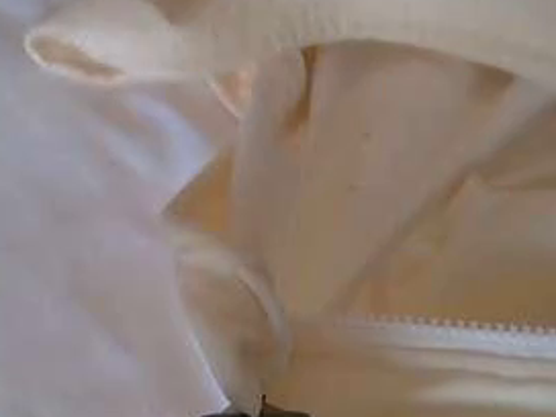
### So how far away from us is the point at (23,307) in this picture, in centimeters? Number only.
27.3

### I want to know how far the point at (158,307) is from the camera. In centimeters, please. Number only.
28.0

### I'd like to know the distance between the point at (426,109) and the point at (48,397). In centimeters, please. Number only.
15.9

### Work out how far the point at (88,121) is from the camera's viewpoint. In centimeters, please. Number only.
31.2

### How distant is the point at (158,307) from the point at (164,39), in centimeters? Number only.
10.0

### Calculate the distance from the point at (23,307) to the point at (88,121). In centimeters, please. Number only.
8.0

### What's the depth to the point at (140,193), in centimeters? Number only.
30.1

